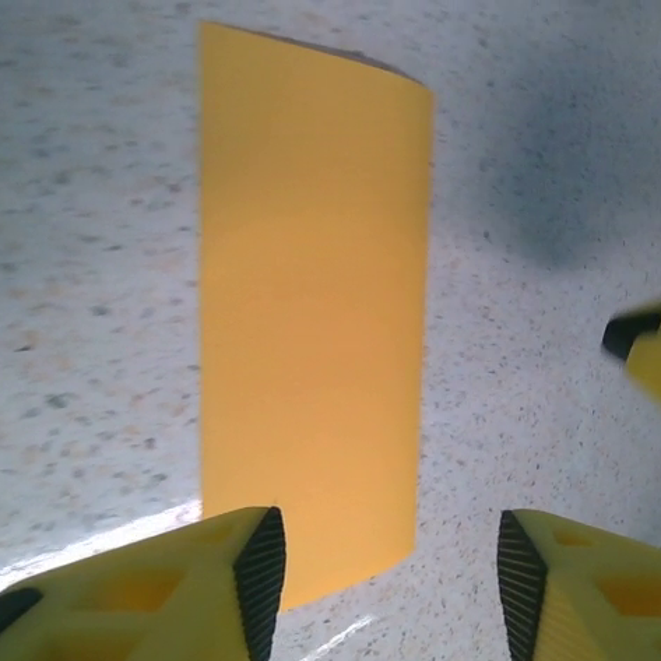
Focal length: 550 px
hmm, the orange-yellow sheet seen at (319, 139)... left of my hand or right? left
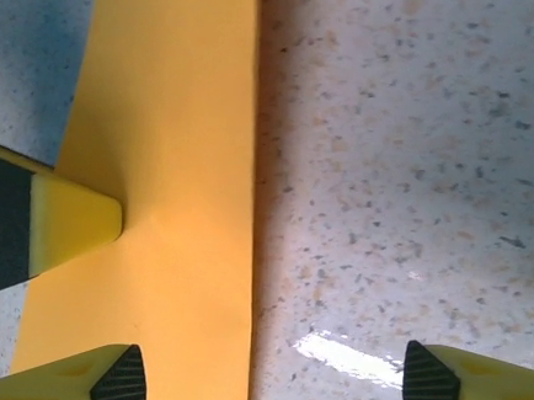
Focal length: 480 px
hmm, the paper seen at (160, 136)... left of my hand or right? left
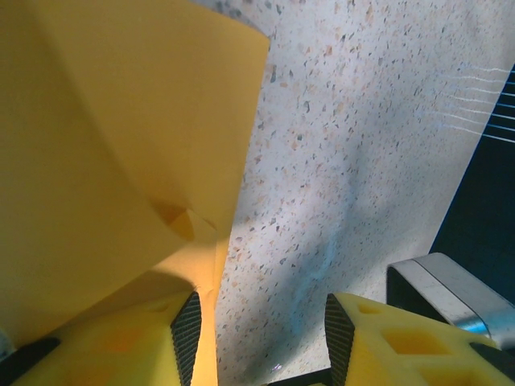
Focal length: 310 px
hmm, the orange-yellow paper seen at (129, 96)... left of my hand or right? left
